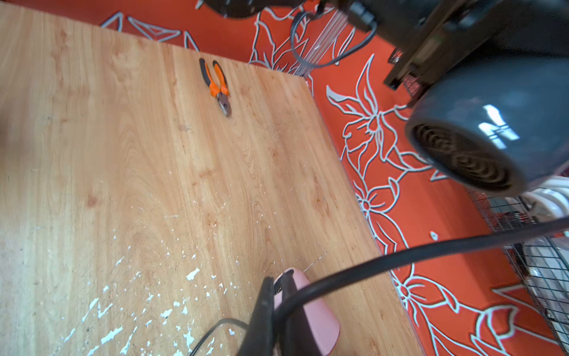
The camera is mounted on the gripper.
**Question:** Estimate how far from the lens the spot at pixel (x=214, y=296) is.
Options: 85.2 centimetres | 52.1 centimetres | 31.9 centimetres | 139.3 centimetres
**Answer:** 31.9 centimetres

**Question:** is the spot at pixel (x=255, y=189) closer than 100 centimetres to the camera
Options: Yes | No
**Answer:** Yes

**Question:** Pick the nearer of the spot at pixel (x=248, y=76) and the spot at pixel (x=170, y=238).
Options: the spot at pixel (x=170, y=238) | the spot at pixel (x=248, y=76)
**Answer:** the spot at pixel (x=170, y=238)

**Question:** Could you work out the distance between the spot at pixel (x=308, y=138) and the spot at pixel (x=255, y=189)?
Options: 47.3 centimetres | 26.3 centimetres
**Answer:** 26.3 centimetres

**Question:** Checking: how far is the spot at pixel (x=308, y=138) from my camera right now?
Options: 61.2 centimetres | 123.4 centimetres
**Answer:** 61.2 centimetres

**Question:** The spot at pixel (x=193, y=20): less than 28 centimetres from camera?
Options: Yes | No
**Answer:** No

